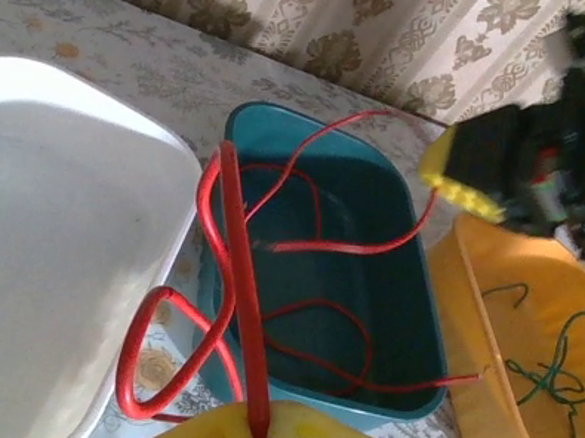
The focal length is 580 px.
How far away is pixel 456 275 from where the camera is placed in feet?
1.53

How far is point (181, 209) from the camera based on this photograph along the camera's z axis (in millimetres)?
365

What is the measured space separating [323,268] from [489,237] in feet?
0.58

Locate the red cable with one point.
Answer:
(236, 252)

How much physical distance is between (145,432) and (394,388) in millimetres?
166

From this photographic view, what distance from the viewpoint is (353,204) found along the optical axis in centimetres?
51.4

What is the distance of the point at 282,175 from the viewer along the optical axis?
495mm

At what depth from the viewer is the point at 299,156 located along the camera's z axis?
49.3 centimetres

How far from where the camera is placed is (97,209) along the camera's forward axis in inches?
15.27

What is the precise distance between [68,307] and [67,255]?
3.7 cm

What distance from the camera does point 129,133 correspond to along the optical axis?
38.0cm

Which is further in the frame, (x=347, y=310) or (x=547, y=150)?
(x=347, y=310)

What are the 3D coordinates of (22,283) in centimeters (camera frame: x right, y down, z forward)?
(-15.9, 3.8, 32.9)

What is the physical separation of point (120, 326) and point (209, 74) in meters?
0.30

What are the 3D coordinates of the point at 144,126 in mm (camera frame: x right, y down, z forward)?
(-98, -61, 377)

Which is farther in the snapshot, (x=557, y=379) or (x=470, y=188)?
(x=557, y=379)

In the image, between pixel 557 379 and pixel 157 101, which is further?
pixel 557 379

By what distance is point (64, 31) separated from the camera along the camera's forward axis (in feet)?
1.60
